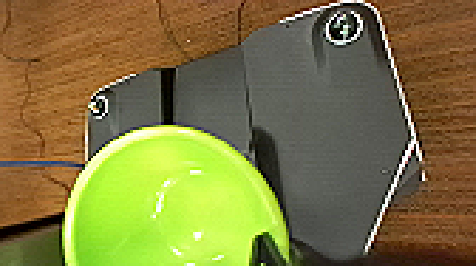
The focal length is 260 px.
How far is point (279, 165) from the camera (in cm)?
40.7
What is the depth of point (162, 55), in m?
0.779
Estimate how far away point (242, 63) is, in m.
0.519
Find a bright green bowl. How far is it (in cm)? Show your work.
Position in the image: (171, 202)
Edges: (72, 195), (270, 195)
Span in the image = 270 − 72 = 198 px
Real span ≈ 10.9 cm
Distance = focal length × real span / span in the image = 260 × 10.9 / 198 = 14.3 cm
